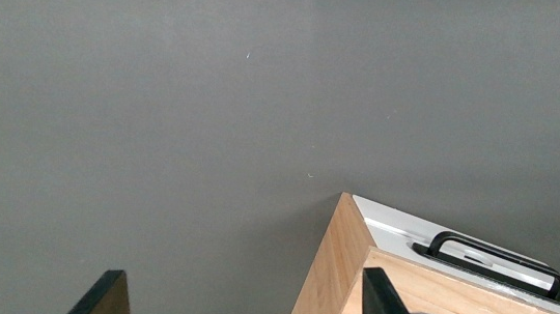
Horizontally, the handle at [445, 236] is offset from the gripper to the right.
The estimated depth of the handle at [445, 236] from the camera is 46.5 cm.
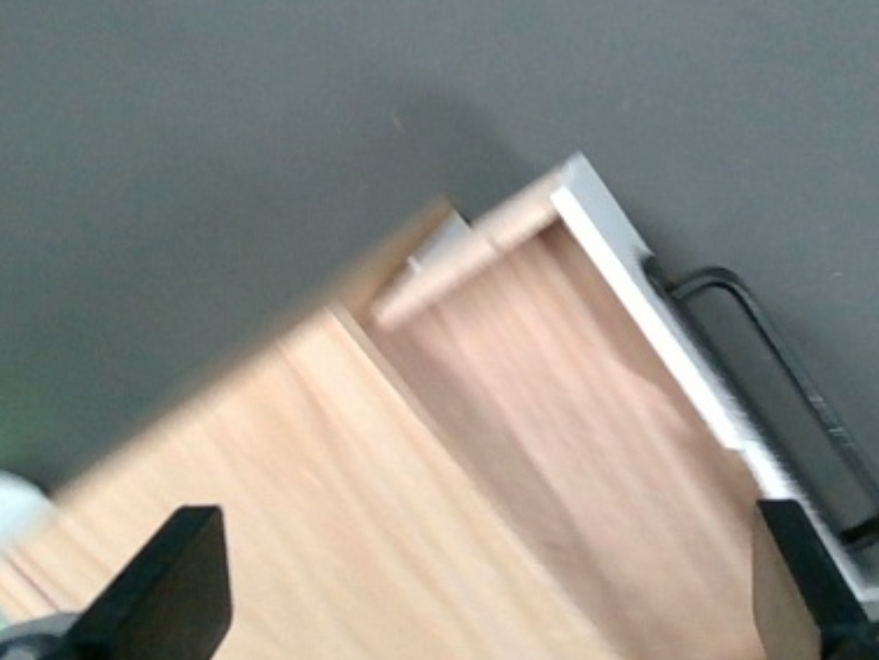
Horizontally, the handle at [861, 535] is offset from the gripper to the right.
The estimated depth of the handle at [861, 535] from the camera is 44.7 cm.
